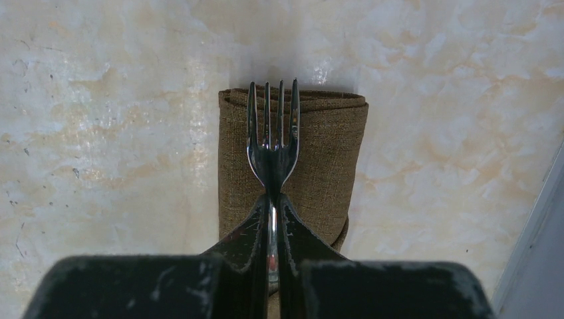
Q1. The surface at <450, 13> or the surface at <443, 153>: which one is nearer the camera?
A1. The surface at <450, 13>.

Q2. how far the surface at <483, 230> from the surface at <231, 249>
(in centimetres)
A2. 21.2 cm.

Q3. The surface at <409, 97> and the surface at <482, 276>: which of them is farther from the lens?
A3. The surface at <482, 276>.

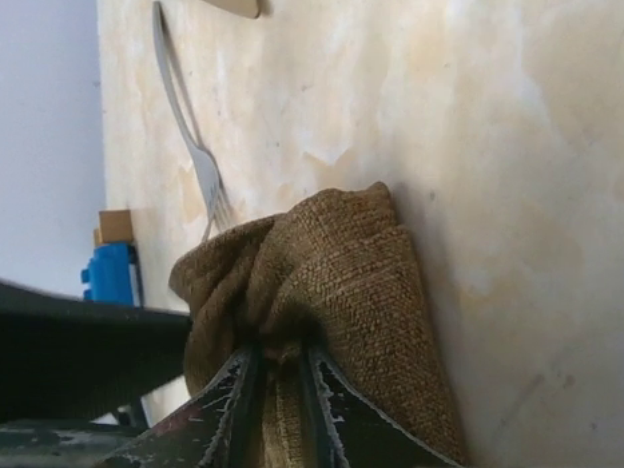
Q4. The surface at <469, 363> or the surface at <274, 43>: which one is nearer the camera?
A4. The surface at <469, 363>.

Q5. how far the surface at <430, 355> from the surface at <306, 367>
(in centimetres)
A5. 2.8 cm.

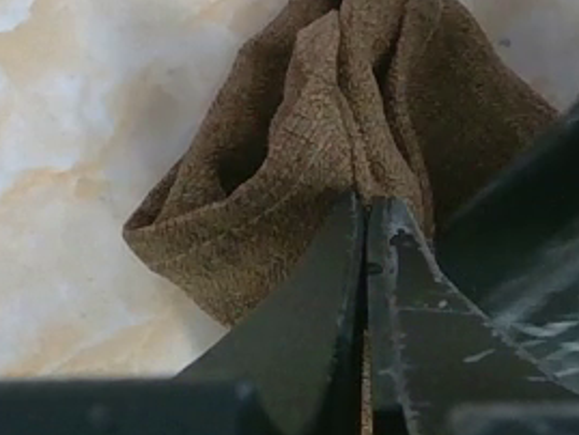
Q6. The surface at <336, 334> or the surface at <179, 205>: which one is nearer the camera?
A6. The surface at <336, 334>.

Q7. how far the surface at <263, 41> from the surface at <100, 24>
(in centimetres)
A7. 3.2 cm.

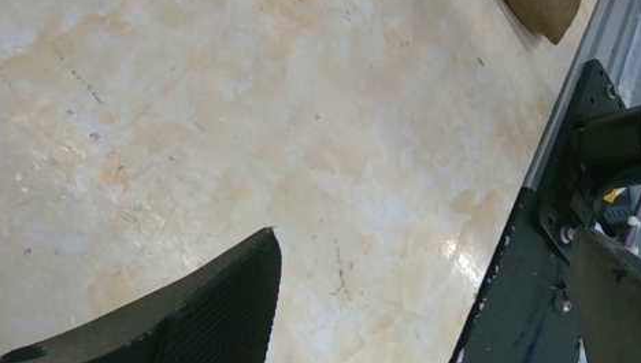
Q8. The surface at <526, 204> or the surface at <58, 145>: which one is nearer the camera?
A8. The surface at <58, 145>.

Q9. how far the surface at <139, 2> from the surface at <344, 81>
(in centimetres)
A9. 11.1 cm.

